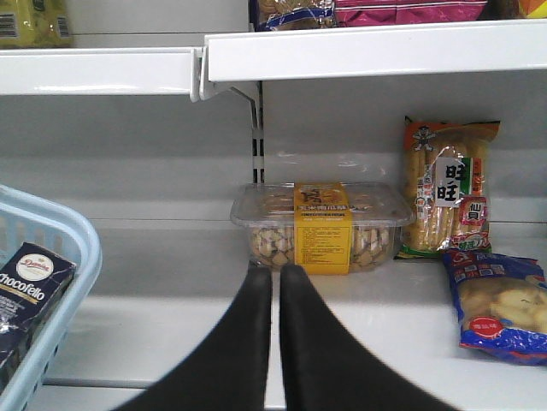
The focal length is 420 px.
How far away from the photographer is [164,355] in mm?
441

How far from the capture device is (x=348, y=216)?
53.4 cm

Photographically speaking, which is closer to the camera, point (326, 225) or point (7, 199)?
point (7, 199)

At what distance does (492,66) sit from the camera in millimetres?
262

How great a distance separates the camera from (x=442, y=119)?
63.3cm

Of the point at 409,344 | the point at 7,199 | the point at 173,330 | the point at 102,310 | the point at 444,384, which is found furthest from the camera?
the point at 102,310

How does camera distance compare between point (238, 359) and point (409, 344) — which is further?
point (409, 344)

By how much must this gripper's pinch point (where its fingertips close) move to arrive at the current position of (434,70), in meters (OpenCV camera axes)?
(0.100, -0.107, 0.143)

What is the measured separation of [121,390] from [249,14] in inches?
19.71

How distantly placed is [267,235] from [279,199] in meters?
0.07

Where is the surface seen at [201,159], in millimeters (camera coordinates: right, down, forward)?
(-119, -56, 688)

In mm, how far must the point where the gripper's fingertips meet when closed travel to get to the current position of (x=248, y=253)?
531

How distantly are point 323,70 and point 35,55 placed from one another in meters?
0.20

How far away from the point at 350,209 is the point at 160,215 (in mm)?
345

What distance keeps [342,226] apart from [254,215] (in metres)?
0.12

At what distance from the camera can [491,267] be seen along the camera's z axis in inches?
20.19

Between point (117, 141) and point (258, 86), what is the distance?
249mm

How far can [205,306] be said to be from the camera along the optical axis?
52.0cm

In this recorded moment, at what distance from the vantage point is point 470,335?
0.41 meters

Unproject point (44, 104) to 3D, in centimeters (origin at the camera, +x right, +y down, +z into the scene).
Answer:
(-36.4, -14.3, 67.4)

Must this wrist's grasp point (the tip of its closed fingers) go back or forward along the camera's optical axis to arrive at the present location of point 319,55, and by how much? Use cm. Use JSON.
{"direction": "forward", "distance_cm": 15.1}

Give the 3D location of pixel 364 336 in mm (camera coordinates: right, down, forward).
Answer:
(98, 154, 458)

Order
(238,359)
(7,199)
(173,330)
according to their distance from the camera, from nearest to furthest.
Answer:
(238,359)
(7,199)
(173,330)

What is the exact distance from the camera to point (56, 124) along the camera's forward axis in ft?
2.25

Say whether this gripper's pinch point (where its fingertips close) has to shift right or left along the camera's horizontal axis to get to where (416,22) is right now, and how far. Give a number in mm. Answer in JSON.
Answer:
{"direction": "right", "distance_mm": 119}

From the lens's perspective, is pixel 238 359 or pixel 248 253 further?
pixel 248 253

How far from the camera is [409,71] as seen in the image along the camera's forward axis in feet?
0.87
